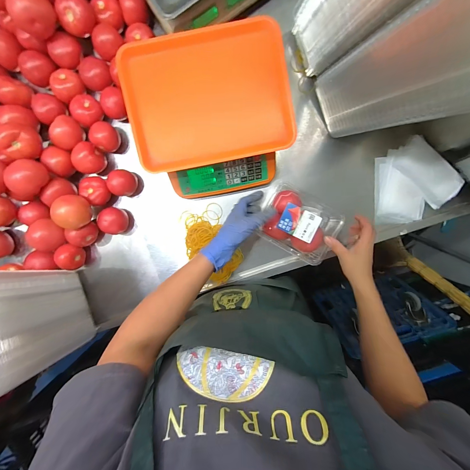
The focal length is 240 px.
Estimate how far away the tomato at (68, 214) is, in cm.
50.0
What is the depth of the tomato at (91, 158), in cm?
52.8
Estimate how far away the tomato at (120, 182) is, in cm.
53.5
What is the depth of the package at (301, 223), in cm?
52.3
